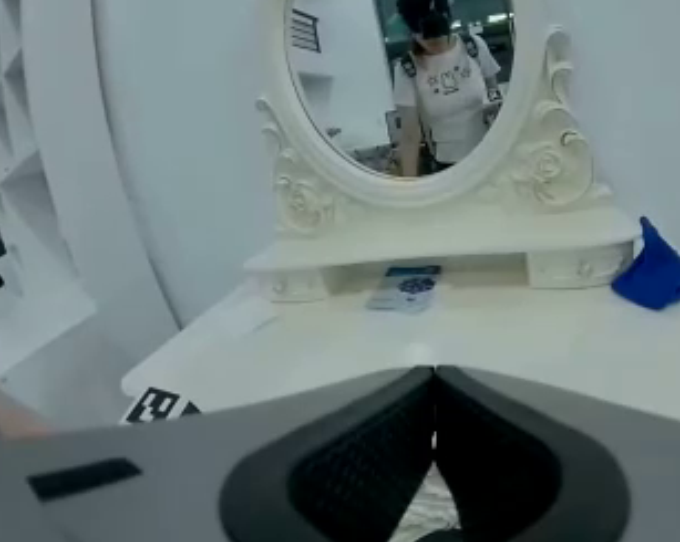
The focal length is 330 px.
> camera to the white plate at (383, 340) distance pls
no white plate visible
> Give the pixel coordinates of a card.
(410, 284)
